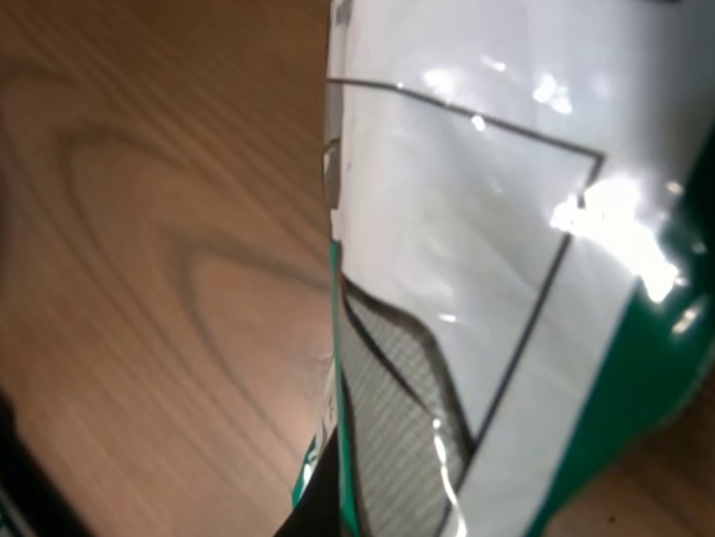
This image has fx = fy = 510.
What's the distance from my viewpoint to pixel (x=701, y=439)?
166 millimetres
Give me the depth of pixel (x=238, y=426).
243 millimetres
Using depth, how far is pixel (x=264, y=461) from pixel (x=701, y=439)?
178 millimetres
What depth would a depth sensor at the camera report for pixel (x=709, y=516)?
164 millimetres
